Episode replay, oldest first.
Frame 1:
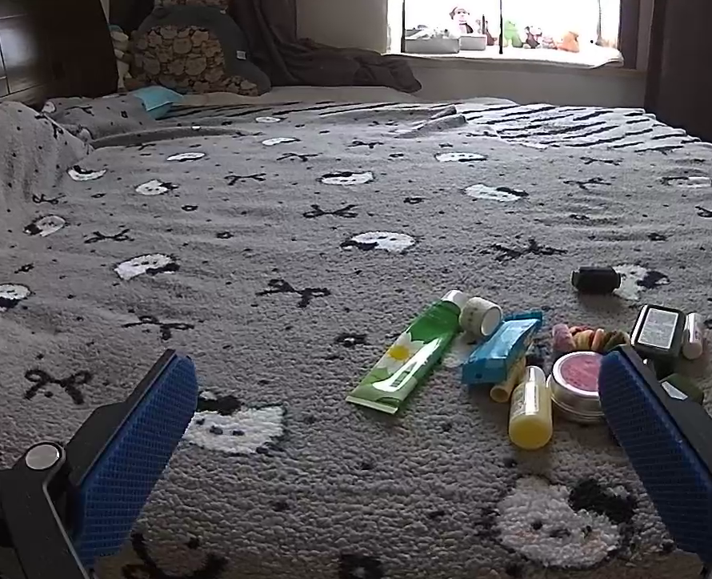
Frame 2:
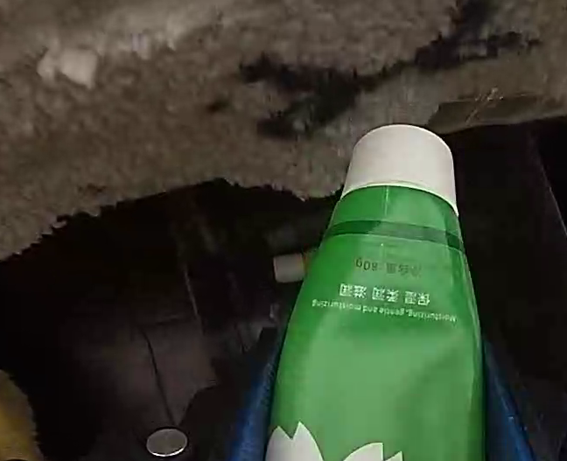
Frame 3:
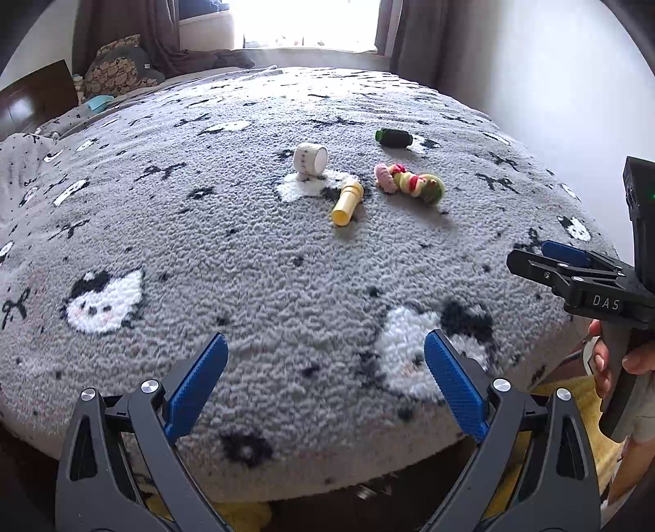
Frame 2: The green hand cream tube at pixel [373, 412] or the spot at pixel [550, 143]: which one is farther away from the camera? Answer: The spot at pixel [550, 143].
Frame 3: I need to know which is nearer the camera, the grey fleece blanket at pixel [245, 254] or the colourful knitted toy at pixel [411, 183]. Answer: The grey fleece blanket.
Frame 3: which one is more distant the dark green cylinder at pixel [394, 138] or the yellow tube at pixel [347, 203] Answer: The dark green cylinder.
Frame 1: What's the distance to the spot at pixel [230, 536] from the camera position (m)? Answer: About 0.290m.
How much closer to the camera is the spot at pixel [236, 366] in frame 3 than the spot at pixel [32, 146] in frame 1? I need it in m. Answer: 0.701m.
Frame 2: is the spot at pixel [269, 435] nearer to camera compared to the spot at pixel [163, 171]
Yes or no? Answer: Yes.
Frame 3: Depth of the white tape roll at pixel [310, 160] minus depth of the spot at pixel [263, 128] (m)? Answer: About -0.108m.
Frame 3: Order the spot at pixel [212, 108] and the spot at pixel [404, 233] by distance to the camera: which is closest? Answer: The spot at pixel [404, 233].
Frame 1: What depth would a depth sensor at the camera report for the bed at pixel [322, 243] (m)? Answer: About 0.650m.
